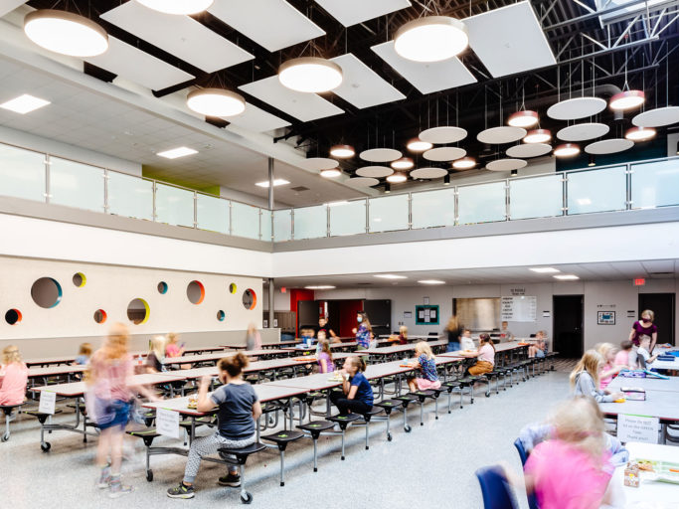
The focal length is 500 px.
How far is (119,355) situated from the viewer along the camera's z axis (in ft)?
16.2

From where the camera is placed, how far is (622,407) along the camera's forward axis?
4.92m

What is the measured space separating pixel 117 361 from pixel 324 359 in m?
4.12

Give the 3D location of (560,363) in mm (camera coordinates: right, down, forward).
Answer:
(7121, 3512, 16120)

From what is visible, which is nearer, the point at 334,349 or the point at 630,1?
the point at 630,1

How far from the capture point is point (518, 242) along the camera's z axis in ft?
36.6

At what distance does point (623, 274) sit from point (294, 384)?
11.2 metres

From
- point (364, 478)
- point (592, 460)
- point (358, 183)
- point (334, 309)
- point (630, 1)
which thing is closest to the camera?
point (592, 460)

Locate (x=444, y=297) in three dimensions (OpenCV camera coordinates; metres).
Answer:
(4.21, 1.73, 20.06)

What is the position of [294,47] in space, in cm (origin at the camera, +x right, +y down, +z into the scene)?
(-97, -452, 1102)

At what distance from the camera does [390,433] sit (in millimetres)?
6928

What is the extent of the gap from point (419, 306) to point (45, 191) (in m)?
14.4

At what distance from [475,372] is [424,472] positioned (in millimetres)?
4898

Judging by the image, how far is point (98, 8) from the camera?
946 centimetres

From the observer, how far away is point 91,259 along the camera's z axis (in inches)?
427

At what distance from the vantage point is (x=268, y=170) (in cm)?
1589

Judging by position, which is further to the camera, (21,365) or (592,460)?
(21,365)

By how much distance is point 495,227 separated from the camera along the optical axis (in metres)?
11.4

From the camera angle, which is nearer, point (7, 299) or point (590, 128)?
point (7, 299)

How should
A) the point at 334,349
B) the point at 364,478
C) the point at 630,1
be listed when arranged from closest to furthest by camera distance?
the point at 364,478 → the point at 630,1 → the point at 334,349

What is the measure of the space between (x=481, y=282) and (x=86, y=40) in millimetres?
14520

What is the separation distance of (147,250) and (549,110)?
32.0 ft

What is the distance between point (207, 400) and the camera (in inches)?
184
